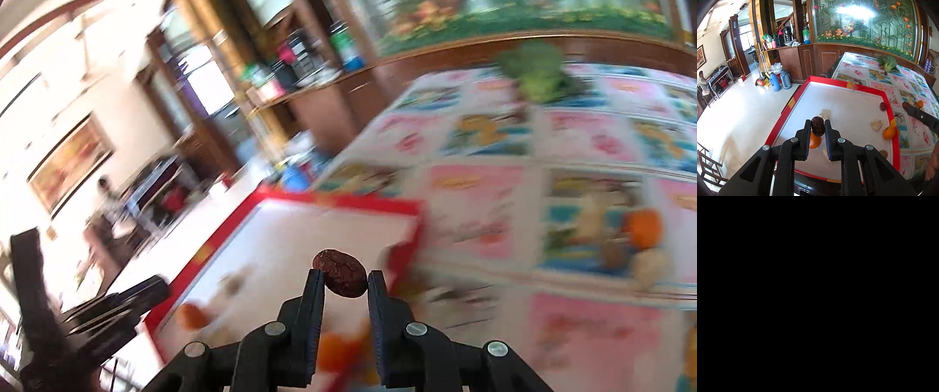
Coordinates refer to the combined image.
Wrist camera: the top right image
Q1. Say which is nearer to the lens: the small red fruit at (882, 105) or the leafy green vegetable at (888, 62).
A1. The small red fruit.

Q2. Say which is nearer to the lens: the red-rimmed white tray at (850, 86) or the brown round fruit at (883, 153).
A2. The brown round fruit.

Q3. Say which is nearer to the lens: the spot at pixel (757, 86) or the orange at (814, 141).
A3. The orange at (814, 141).

